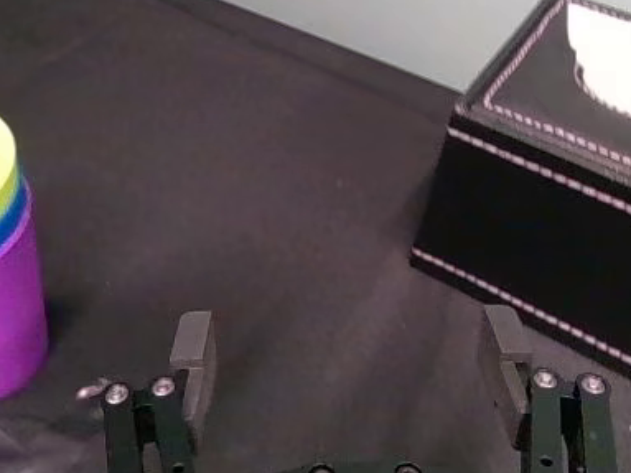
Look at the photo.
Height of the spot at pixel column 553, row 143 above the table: 9.5 cm
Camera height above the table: 24.3 cm
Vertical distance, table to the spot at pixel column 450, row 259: 1.7 cm
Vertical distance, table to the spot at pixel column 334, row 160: 0.0 cm
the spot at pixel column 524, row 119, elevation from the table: 9.5 cm
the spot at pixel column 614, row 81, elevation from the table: 10.1 cm
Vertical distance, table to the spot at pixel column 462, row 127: 8.9 cm
